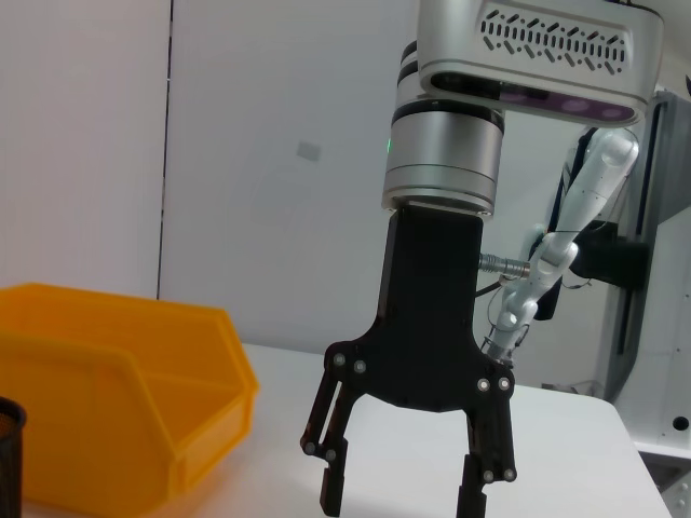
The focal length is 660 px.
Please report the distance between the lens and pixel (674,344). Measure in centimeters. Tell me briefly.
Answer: About 190.1 cm from the camera.
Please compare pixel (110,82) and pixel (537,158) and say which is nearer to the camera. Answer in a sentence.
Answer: Pixel (110,82) is the nearer one.
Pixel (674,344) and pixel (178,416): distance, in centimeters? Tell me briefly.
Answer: Roughly 175.6 cm.
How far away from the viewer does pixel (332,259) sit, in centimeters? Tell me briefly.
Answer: Roughly 86.2 cm from the viewpoint.
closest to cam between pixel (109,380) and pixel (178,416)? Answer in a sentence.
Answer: The closer one is pixel (109,380).
